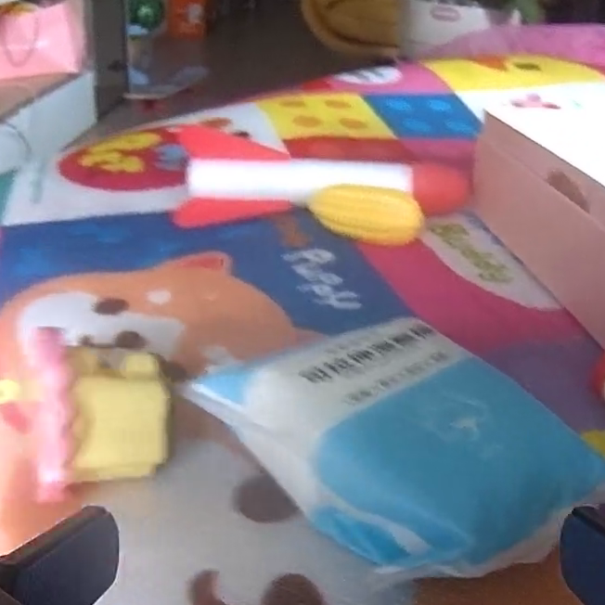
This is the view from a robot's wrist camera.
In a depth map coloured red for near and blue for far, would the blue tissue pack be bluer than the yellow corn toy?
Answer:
no
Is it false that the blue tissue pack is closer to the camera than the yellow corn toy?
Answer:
no
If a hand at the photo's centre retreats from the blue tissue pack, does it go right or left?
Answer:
left
